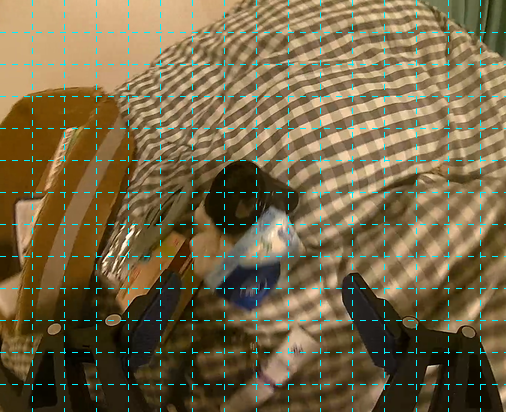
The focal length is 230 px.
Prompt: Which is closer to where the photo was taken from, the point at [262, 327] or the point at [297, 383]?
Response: the point at [297, 383]

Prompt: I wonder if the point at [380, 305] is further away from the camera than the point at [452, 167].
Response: no

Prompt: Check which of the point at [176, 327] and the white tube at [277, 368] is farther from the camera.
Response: the point at [176, 327]

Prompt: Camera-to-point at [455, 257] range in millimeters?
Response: roughly 118 mm

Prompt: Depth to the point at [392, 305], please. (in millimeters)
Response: roughly 133 mm

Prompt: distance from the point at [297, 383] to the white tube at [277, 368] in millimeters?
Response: roughly 20 mm

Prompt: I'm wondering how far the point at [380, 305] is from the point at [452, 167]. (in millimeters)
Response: roughly 163 mm

